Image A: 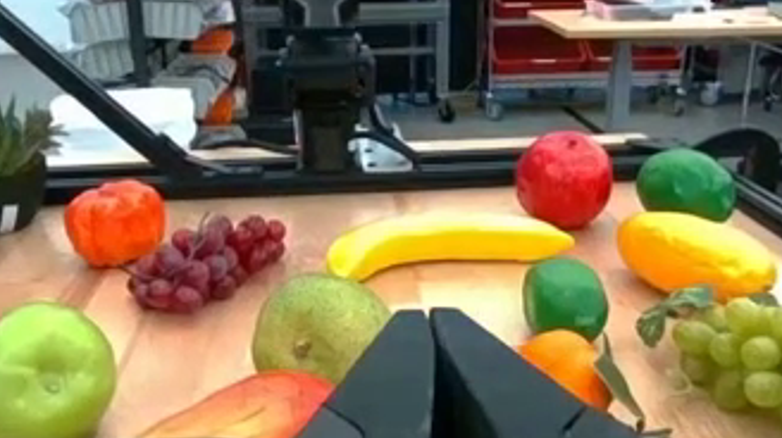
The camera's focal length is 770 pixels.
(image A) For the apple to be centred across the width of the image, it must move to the right.
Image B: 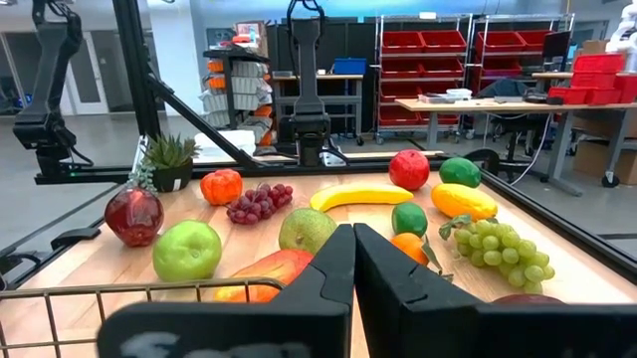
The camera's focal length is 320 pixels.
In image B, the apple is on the left.
